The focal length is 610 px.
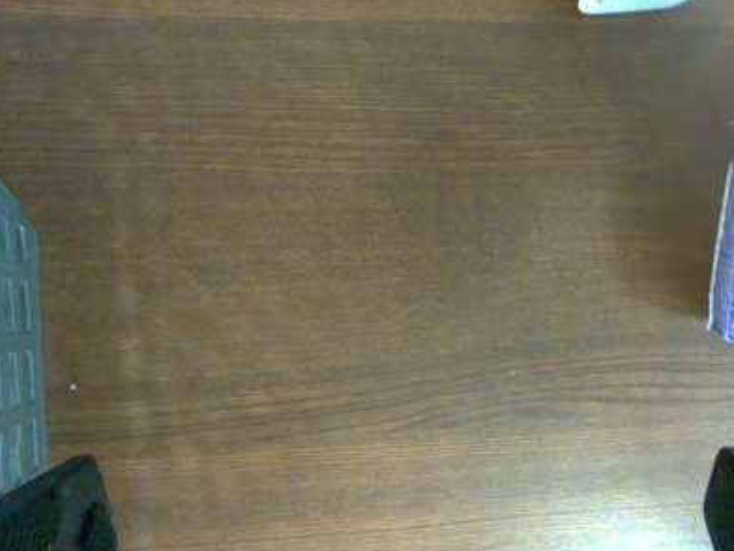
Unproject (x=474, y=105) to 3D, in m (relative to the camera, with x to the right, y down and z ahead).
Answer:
(0.074, -0.116, 0.411)

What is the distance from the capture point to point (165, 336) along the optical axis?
1.276 feet

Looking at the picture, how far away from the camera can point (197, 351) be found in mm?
389

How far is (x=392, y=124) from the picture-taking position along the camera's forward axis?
1.335 feet

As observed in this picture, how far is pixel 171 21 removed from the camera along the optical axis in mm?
403

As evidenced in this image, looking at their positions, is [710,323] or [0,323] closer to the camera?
[0,323]

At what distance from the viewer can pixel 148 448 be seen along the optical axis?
0.384 meters

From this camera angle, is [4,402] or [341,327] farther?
[341,327]

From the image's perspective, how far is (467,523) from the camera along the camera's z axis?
392mm

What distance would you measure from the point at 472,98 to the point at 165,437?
11.69 inches

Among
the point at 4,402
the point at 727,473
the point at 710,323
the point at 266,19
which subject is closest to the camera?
the point at 727,473

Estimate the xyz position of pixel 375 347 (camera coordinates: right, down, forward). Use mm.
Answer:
(6, 47, 396)

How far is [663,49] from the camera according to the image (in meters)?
0.423

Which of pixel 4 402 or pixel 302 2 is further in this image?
pixel 302 2

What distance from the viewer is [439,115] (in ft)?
1.343

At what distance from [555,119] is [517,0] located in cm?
8.8

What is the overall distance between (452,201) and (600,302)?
0.123 m

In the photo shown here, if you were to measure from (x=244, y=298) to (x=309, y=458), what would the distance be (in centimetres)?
10.9

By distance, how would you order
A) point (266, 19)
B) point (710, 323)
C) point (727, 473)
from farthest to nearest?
point (266, 19), point (710, 323), point (727, 473)

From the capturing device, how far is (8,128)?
0.392 meters

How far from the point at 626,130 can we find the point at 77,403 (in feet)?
1.326

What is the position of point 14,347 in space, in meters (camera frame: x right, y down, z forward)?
(-0.186, 0.038, 0.335)

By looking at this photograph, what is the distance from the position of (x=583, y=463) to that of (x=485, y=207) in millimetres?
185
